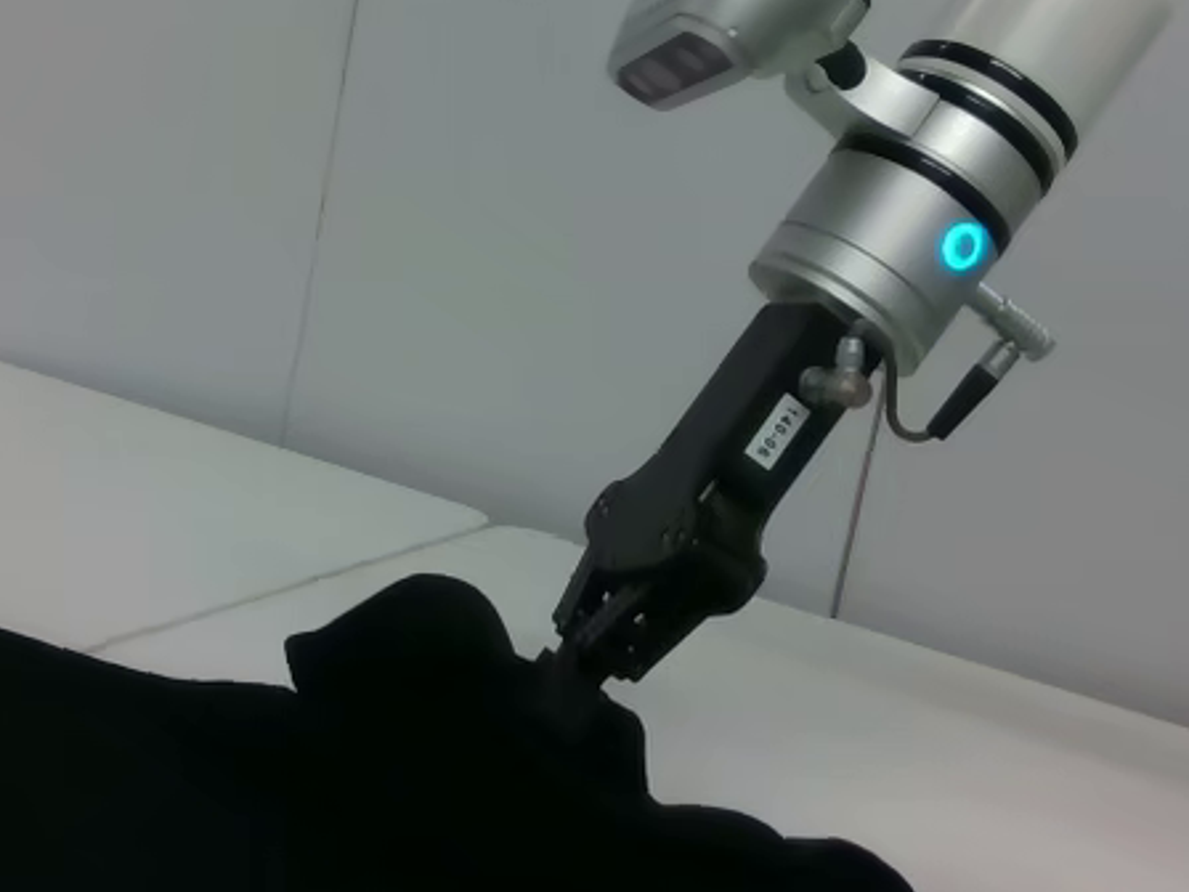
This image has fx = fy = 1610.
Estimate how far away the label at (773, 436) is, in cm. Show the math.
Real span ≈ 2.3 cm
Edges: (757, 460), (798, 402)
Span in pixels = √((798 − 757)² + (460 − 402)²) = 71 px
Depth = focal length × real span / span in pixels = 1610 × 2.3 / 71 = 52.2 cm
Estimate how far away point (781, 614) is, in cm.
85.6
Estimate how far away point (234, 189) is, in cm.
102.5
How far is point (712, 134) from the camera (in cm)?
88.8
